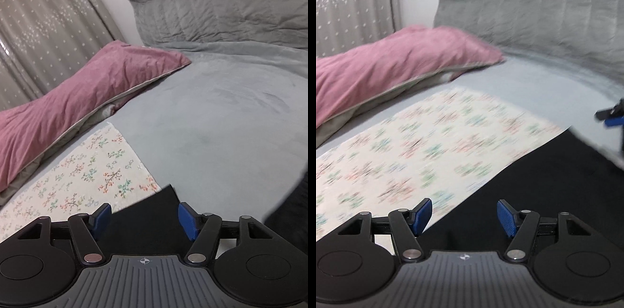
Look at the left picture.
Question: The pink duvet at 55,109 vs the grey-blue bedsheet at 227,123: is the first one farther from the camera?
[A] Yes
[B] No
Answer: A

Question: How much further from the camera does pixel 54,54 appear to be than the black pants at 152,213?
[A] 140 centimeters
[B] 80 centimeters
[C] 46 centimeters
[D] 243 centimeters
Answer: A

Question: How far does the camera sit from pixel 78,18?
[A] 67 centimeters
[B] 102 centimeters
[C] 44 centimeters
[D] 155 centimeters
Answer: D

